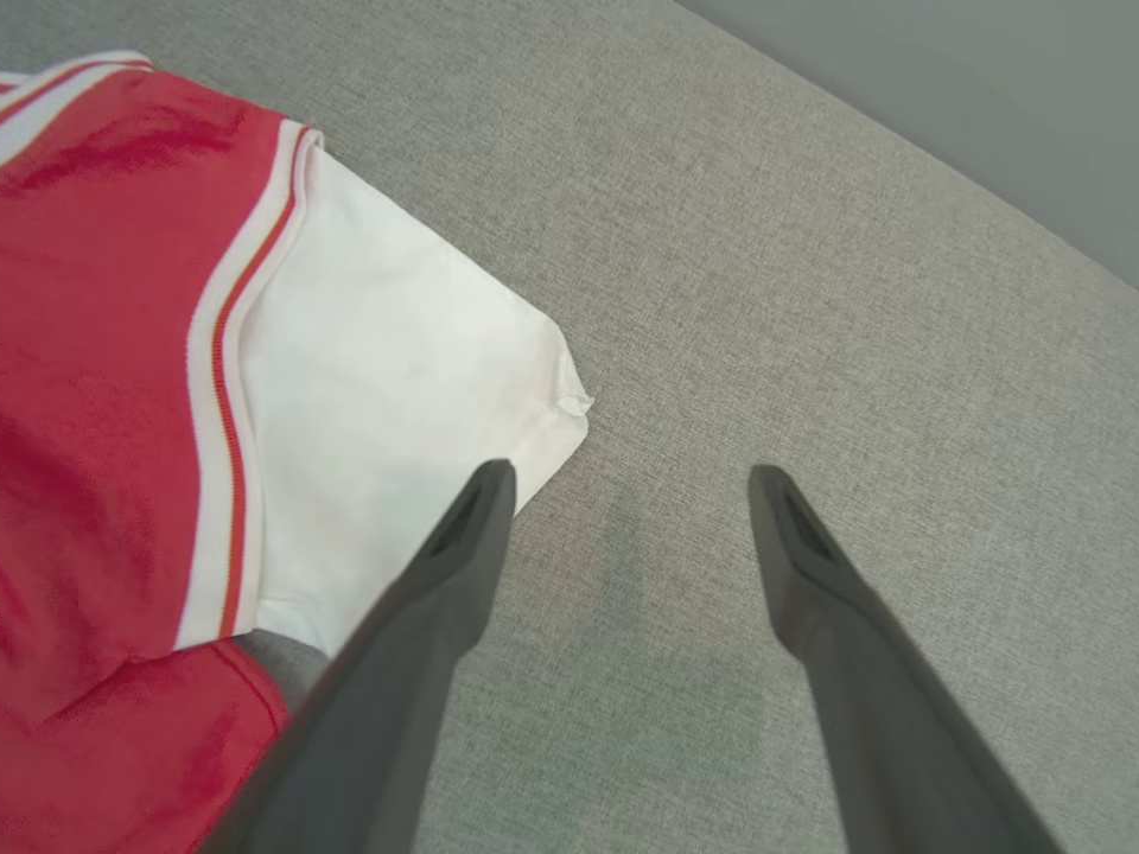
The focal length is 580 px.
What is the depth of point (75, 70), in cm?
17.9
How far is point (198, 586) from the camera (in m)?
0.160
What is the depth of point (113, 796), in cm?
14.2
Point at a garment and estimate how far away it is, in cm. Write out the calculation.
Position in the image: (196, 375)
Edge pixels: (220, 95), (220, 750)
Size in the image = 750 - 95 = 655 px
Physical size ≈ 19.6 cm
Distance = focal length · physical size / size in the image = 580 · 19.6 / 655 = 17.4 cm
